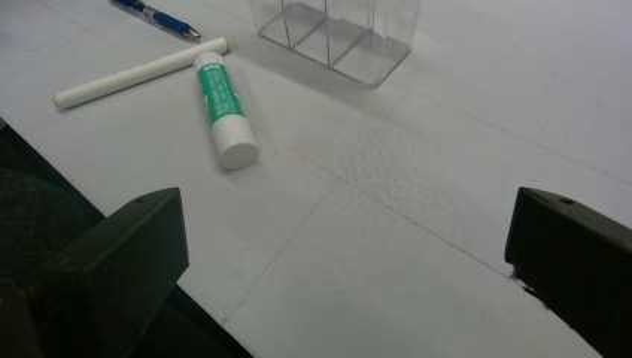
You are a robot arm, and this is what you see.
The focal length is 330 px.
The glue stick seen at (x=231, y=132) is the goal: which vertical direction on screen gets the white stick seen at (x=148, y=70) there?

down

Image question: is the pen seen at (x=170, y=23) up or down from the glue stick seen at (x=231, y=132)?

up

So the gripper opens to 5 cm. Is the glue stick seen at (x=231, y=132) too wide for it?

no

With respect to the camera, is the glue stick seen at (x=231, y=132) moved farther or closer when it's brought to the pen seen at (x=170, y=23)?

farther

Does the white stick seen at (x=148, y=70) have to shift right or left so it's in the horizontal middle of the photo?

right

